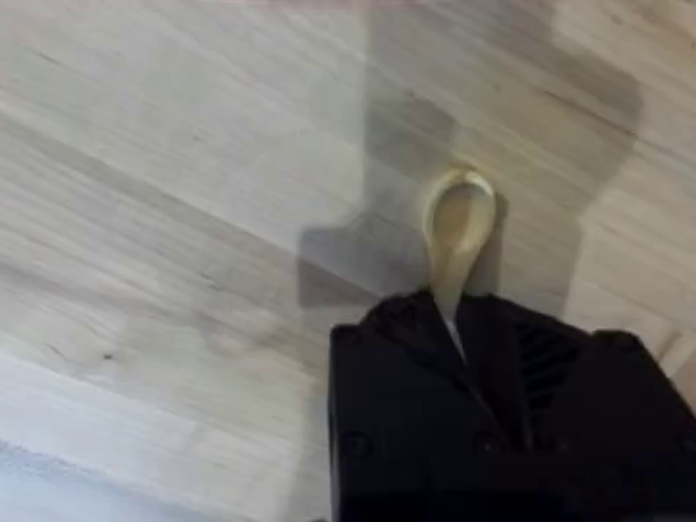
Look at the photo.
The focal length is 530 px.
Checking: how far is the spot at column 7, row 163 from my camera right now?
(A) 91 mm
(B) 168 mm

(B)

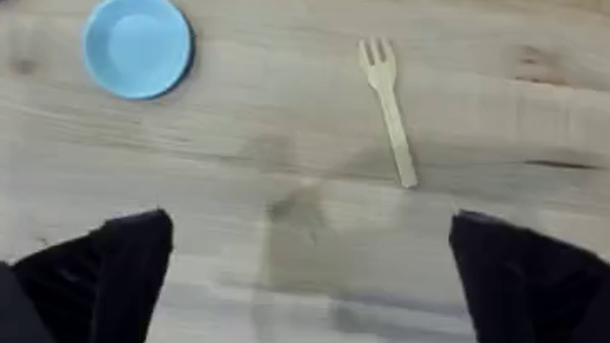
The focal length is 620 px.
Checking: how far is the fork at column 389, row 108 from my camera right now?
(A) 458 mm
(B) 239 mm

(A)

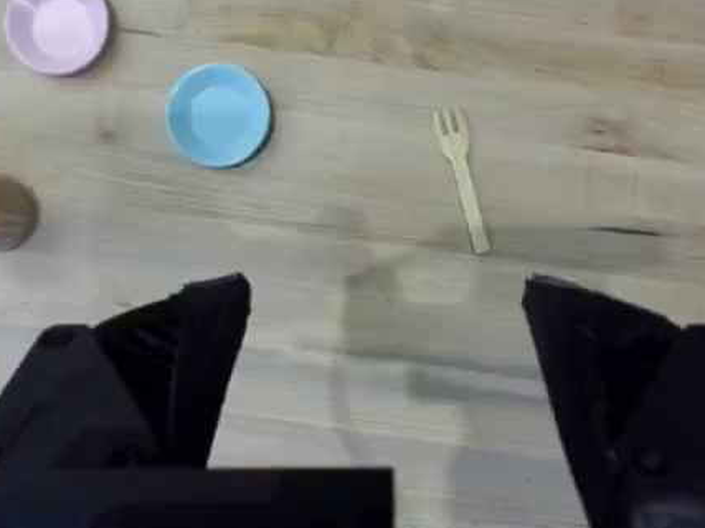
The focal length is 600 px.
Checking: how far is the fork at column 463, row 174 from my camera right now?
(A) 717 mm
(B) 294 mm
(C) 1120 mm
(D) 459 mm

(D)

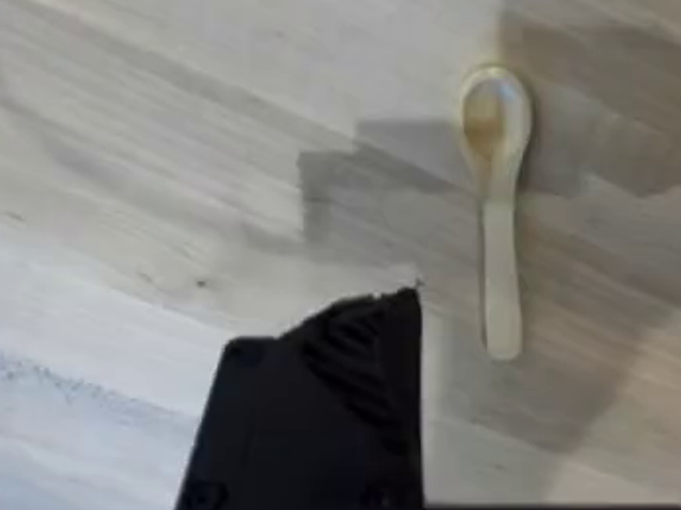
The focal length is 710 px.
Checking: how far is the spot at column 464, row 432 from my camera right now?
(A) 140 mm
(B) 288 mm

(B)

